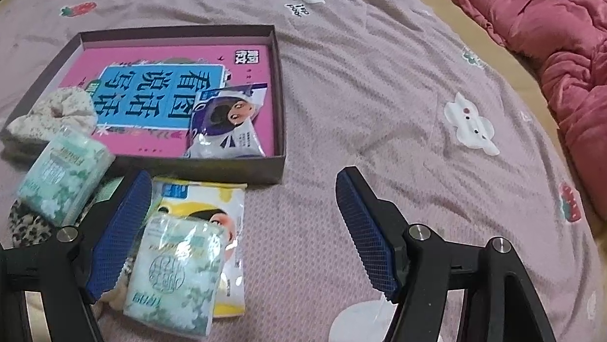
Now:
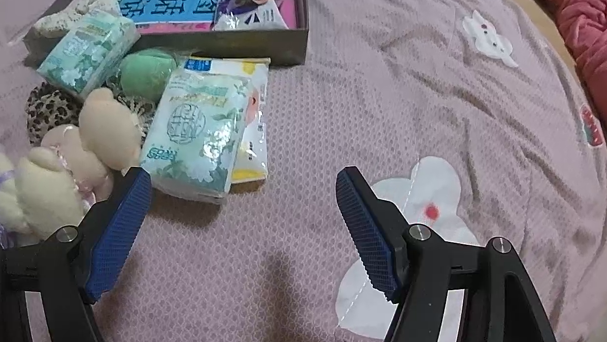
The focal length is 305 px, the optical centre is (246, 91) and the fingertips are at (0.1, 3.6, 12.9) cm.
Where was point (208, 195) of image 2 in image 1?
[191, 336]
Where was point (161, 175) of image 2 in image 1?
[148, 320]
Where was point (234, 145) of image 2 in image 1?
[212, 294]
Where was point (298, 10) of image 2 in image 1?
[276, 122]
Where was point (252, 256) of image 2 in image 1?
out of view
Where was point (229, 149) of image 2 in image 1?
[209, 299]
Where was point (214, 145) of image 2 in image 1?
[194, 297]
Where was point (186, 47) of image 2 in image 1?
[162, 171]
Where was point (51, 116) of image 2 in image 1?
[35, 240]
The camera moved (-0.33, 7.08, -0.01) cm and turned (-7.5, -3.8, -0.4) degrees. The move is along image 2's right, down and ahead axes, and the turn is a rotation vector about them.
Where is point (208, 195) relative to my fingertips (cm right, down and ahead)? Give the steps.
In image 1: (191, 336)
Lens distortion: too large to triangulate
Depth by eye ≈ 15.6 cm
Right of the camera ≈ -2.0 cm
Down from the camera ≈ 5.6 cm
Offset = (right, down, depth) - fingertips = (-2.0, 5.6, 15.6) - (0.1, 3.6, 12.9) = (-2.1, 2.0, 2.7) cm
Between the fingers? no
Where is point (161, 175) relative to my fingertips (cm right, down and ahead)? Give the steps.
In image 1: (148, 320)
Lens distortion: too large to triangulate
Depth by eye ≈ 15.7 cm
Right of the camera ≈ -4.6 cm
Down from the camera ≈ 4.6 cm
Offset = (right, down, depth) - fingertips = (-4.6, 4.6, 15.7) - (0.1, 3.6, 12.9) = (-4.7, 1.0, 2.8) cm
Between the fingers? no
